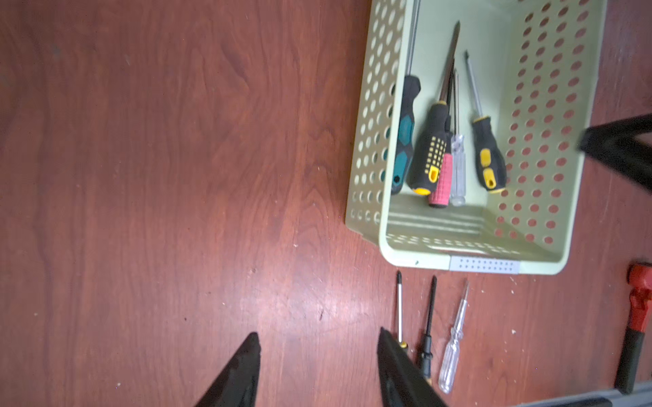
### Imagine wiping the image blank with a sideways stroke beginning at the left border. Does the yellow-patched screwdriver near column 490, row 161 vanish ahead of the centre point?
no

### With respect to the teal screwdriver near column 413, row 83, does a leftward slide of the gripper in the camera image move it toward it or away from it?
away from it

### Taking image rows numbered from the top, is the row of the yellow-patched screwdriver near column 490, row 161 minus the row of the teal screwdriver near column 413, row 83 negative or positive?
positive

